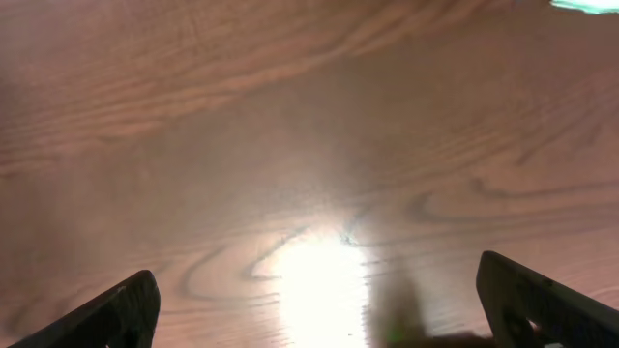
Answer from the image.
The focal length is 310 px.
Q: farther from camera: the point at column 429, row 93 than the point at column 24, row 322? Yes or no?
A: No.
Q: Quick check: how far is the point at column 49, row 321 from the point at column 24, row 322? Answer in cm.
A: 4.3 cm.
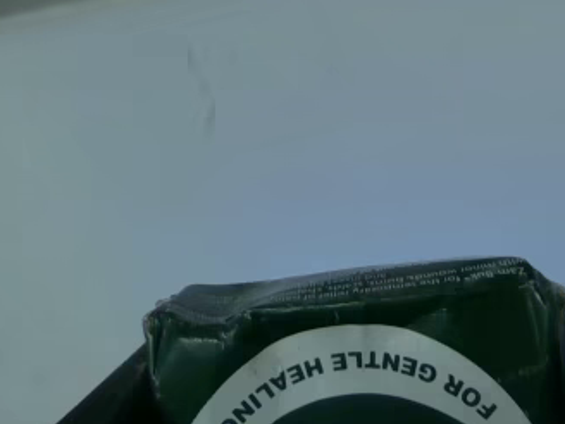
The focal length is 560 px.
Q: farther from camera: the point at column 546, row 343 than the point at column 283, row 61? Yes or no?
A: No.
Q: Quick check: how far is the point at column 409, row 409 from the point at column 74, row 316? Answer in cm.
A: 33.2 cm.
